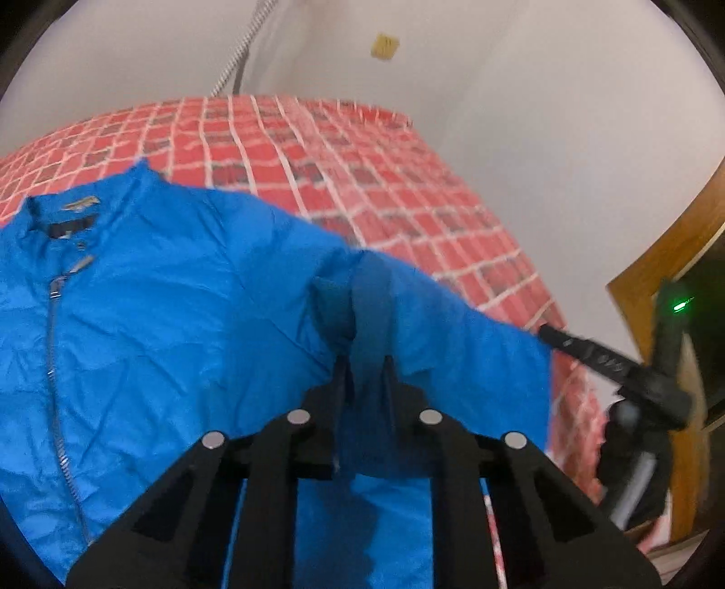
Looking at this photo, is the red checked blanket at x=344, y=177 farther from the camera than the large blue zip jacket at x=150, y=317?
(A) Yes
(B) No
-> A
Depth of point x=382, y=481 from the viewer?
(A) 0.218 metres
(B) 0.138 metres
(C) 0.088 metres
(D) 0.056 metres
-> B
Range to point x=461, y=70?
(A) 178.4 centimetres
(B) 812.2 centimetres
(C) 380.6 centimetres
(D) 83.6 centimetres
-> D
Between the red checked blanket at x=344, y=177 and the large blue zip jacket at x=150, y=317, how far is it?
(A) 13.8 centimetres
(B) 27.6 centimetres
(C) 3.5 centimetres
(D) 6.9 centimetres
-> B
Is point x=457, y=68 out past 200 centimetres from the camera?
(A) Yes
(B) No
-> B
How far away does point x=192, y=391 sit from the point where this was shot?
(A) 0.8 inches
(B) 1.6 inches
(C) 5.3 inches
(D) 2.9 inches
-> C
